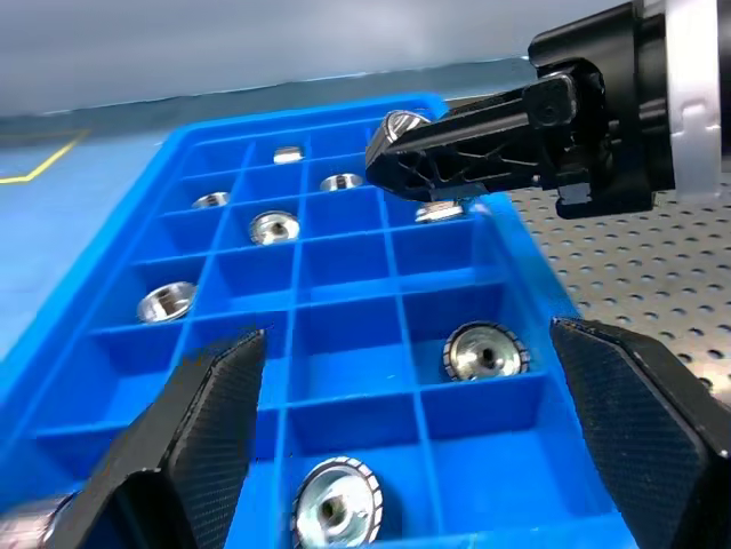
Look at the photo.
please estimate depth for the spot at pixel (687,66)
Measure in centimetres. 11.6 cm
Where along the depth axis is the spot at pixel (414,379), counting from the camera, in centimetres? 19.0 cm
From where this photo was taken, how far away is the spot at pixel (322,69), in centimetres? 62.0 cm
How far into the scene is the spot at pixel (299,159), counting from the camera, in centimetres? 36.9 cm
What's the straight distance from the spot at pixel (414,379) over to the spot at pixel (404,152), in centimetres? 9.2 cm
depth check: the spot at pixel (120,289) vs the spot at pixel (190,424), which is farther the spot at pixel (120,289)
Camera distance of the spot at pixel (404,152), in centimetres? 17.3 cm
